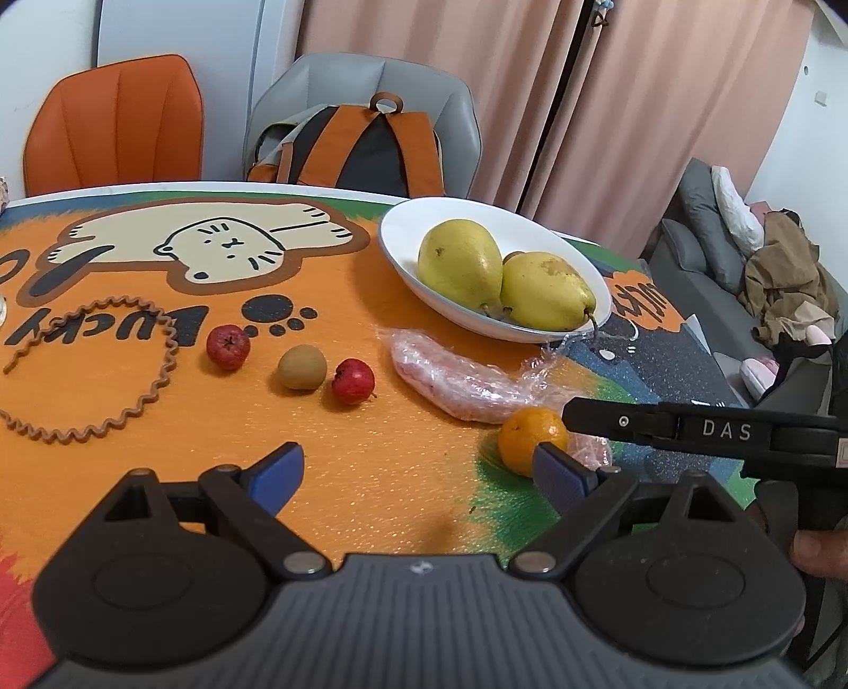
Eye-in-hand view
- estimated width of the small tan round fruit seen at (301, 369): 3 centimetres.
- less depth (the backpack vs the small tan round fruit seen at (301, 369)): The small tan round fruit.
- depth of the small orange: 19 centimetres.
